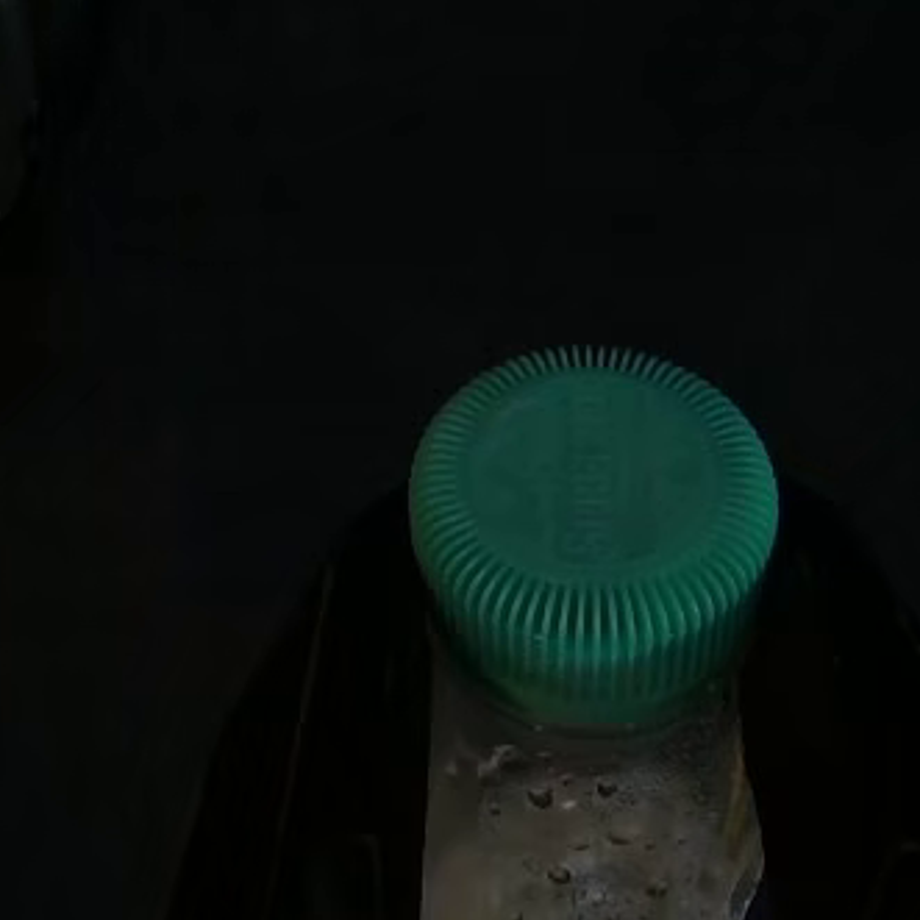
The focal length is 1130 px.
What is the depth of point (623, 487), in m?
0.083
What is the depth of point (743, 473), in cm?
8.5
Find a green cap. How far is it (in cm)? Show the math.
Pixel: (593, 490)
Edge pixels: (412, 536), (774, 536)
Apparent size = 774 - 412 = 362 px
Physical size: about 2.7 cm
Distance from the camera = focal length * physical size / apparent size = 1130 * 2.7 / 362 = 8.4 cm
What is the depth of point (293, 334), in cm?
59.2
